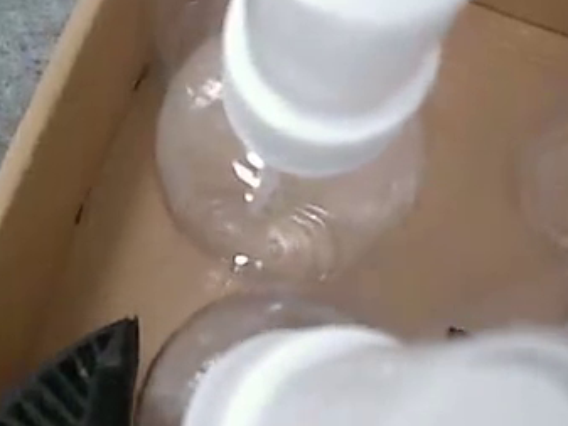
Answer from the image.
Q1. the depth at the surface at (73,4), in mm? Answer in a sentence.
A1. The surface at (73,4) sits 211 millimeters from the camera.

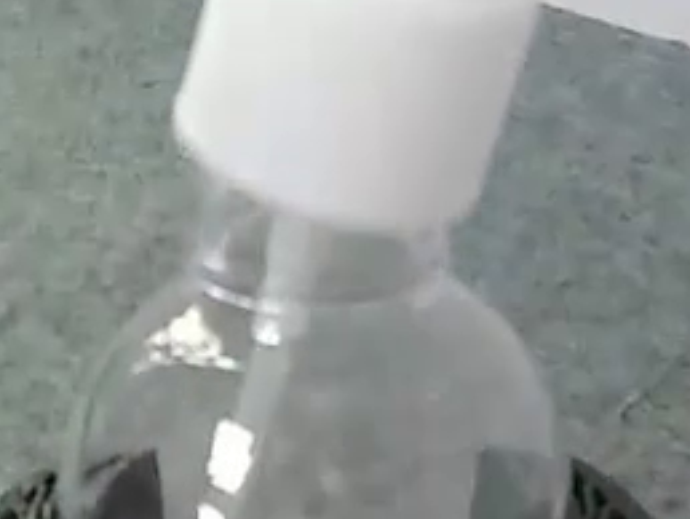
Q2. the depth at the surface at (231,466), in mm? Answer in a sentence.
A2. The surface at (231,466) sits 101 millimeters from the camera.

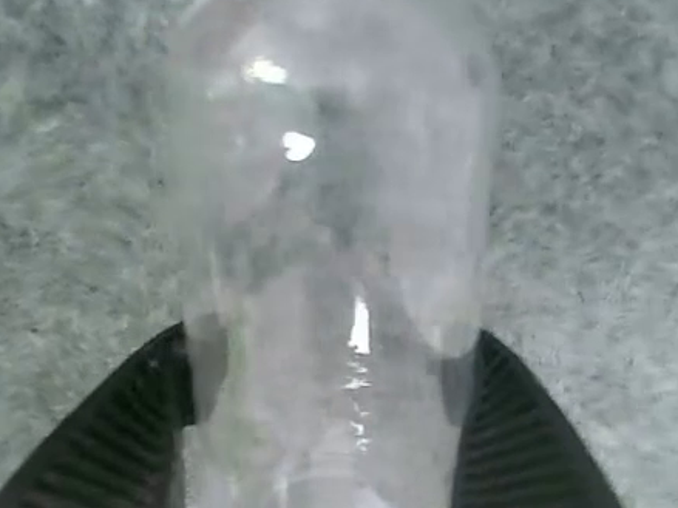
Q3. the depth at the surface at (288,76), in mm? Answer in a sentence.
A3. The surface at (288,76) sits 125 millimeters from the camera.

